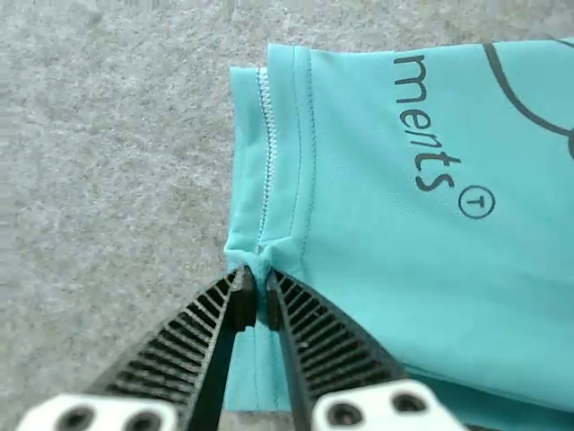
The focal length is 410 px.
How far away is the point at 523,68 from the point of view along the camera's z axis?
155 millimetres

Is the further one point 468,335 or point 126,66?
point 126,66

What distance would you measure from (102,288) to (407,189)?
0.141 m

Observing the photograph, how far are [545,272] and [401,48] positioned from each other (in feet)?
0.366

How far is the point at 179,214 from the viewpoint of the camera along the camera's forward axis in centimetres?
19.0

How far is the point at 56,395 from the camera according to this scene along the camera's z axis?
0.178 m

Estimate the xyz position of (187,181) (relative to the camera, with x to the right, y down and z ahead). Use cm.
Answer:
(-4.3, -1.4, 19.5)

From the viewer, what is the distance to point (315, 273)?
15.2cm

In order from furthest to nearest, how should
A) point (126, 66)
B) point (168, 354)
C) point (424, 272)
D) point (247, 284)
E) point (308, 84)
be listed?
point (126, 66), point (308, 84), point (424, 272), point (247, 284), point (168, 354)

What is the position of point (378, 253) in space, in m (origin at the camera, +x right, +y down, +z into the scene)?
(0.037, 0.015, 0.149)

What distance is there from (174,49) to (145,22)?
0.030 metres

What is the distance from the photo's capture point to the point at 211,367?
90 mm

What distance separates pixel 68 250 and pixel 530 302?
0.197m

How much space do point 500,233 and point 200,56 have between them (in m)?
0.166

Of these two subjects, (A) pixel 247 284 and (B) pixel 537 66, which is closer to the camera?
(A) pixel 247 284

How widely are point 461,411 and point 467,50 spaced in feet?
0.436

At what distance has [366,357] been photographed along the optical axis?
0.087 metres

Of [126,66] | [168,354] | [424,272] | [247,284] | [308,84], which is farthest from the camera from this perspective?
[126,66]

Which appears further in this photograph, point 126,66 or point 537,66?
point 126,66

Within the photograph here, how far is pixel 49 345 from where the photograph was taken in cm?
18.7

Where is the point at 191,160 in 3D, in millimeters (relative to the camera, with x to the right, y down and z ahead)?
(-42, -25, 198)

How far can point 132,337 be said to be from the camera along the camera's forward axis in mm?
178

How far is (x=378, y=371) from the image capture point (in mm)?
84
